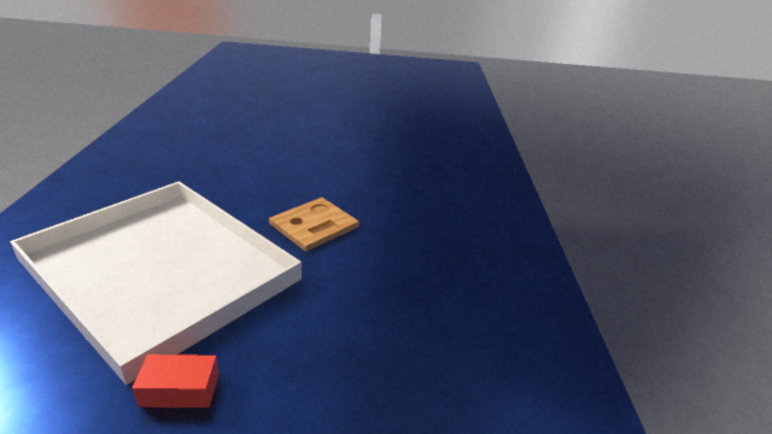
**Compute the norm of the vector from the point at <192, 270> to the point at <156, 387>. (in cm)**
about 20.7cm

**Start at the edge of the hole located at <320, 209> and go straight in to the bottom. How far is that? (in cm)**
about 0.3cm

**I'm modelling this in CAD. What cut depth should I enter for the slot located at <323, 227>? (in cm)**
about 0.7cm

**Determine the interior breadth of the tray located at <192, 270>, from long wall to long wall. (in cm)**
about 22.8cm

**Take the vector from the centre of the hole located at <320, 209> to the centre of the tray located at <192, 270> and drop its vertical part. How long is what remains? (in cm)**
about 24.8cm

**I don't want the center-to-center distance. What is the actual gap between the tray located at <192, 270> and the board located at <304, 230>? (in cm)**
about 4.4cm

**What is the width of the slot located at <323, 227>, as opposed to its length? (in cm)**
about 2.4cm

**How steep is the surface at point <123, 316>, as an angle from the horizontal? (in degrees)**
about 0°

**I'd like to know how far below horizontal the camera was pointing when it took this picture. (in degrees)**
about 33°

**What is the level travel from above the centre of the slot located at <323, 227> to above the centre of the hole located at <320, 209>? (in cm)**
about 5.3cm

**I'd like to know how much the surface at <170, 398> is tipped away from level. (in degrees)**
about 90°

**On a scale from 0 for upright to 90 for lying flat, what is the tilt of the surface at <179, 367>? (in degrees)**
about 90°

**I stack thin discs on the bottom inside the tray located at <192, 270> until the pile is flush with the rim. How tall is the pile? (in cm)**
about 2.5cm

